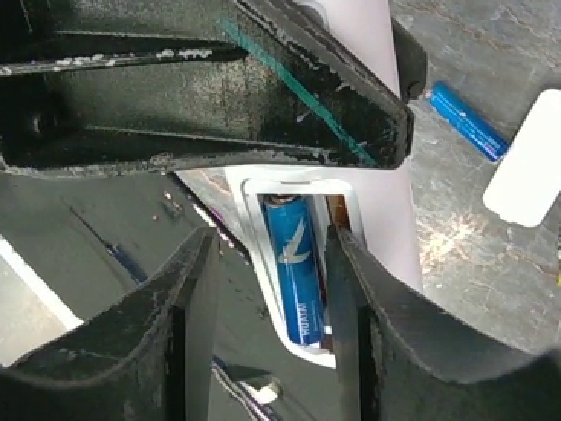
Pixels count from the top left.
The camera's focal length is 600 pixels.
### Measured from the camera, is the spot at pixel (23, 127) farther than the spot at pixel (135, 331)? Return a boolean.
True

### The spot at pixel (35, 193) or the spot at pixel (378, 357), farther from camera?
spot at pixel (35, 193)

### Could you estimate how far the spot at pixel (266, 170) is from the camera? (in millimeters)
136

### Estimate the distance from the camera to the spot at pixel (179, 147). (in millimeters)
121

